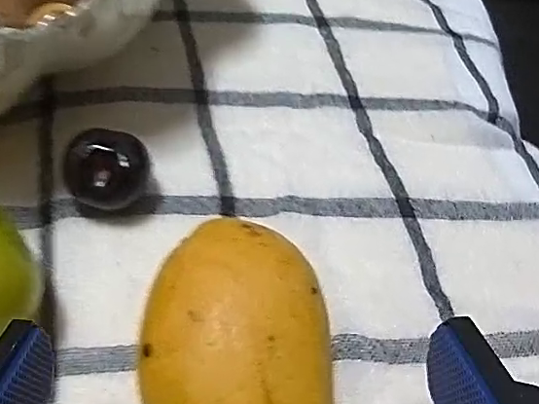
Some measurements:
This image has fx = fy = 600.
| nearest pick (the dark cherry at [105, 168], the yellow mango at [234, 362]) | yellow mango |
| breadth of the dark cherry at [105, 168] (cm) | 3 |
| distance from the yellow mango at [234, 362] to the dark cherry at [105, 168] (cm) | 8 |
